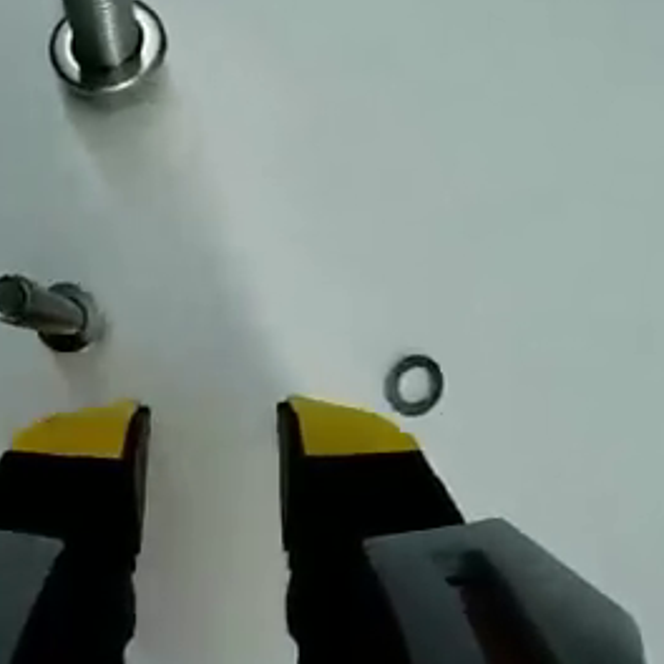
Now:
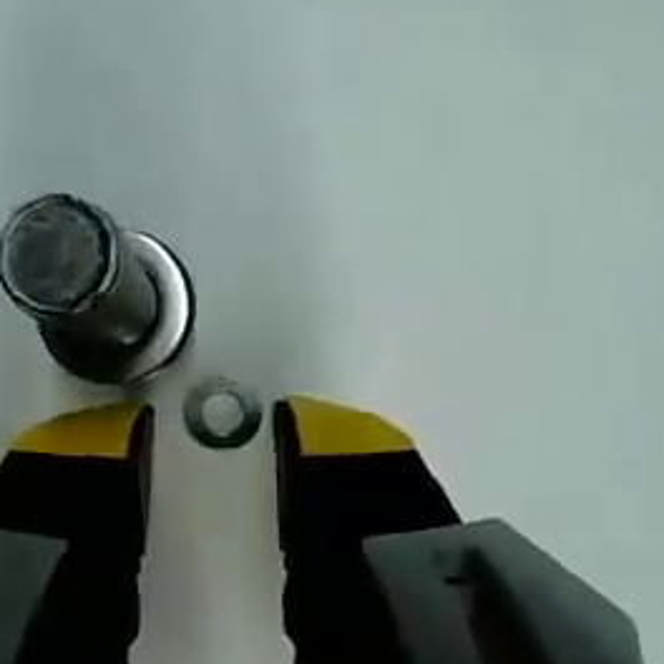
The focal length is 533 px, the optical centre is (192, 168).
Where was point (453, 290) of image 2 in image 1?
[353, 19]
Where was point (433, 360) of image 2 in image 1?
[355, 64]
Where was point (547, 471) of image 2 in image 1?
[484, 139]
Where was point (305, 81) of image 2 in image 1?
out of view
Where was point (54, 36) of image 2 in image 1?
out of view
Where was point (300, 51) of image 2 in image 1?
out of view
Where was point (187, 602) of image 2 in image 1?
[230, 295]
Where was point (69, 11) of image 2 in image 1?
out of view
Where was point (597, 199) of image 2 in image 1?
out of view
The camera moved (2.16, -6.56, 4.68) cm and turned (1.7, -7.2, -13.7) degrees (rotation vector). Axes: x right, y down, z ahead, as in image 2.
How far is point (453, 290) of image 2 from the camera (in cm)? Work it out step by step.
In image 1: (353, 19)
Lens distortion: too large to triangulate
Depth ≈ 13.2 cm
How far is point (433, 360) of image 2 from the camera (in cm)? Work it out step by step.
In image 1: (355, 64)
Lens distortion: too large to triangulate
Depth ≈ 12.5 cm
